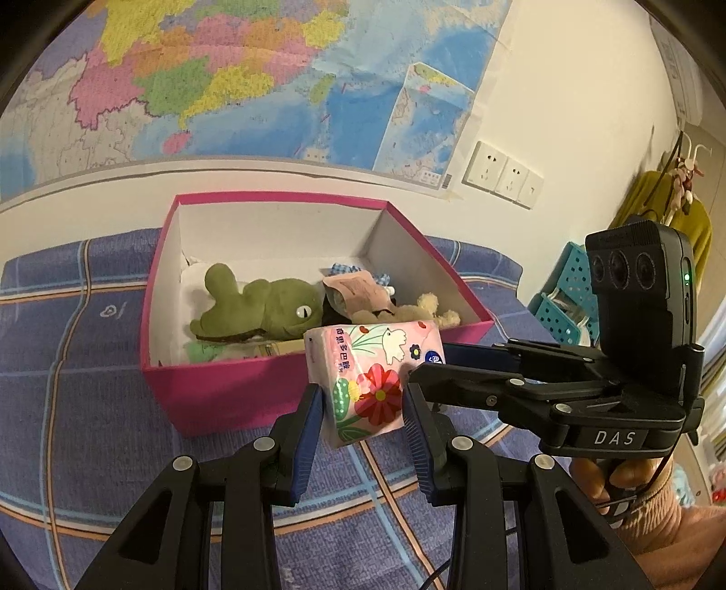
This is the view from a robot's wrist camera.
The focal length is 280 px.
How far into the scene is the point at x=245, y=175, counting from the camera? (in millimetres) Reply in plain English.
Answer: Along the camera's viewing axis, the point at x=245, y=175 is 303 millimetres out.
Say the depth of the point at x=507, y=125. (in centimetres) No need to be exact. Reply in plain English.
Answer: In camera coordinates, the point at x=507, y=125 has a depth of 37 centimetres.
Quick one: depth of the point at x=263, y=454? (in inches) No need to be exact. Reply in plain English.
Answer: Looking through the camera, the point at x=263, y=454 is about 3 inches away.
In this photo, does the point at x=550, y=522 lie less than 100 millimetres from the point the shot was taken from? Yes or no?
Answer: Yes
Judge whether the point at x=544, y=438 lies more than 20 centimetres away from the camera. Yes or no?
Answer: No
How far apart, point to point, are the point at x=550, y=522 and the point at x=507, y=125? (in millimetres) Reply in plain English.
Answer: The distance of the point at x=550, y=522 from the point at x=507, y=125 is about 554 millimetres.
